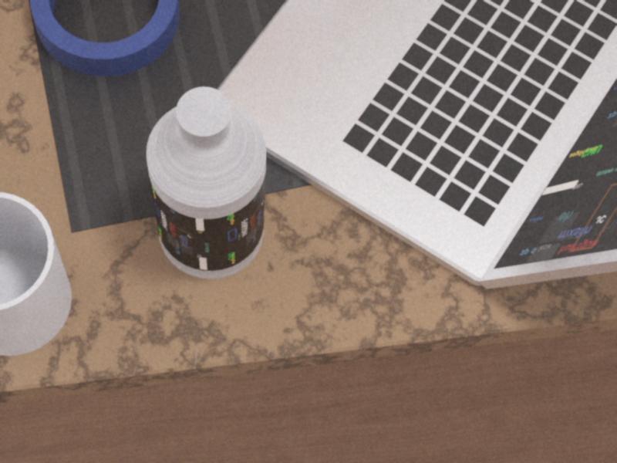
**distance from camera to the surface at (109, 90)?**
0.919 m

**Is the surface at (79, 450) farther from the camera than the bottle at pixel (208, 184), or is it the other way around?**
The surface at (79, 450)

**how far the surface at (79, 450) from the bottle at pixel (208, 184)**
0.895 m

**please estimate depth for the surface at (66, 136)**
0.905 m

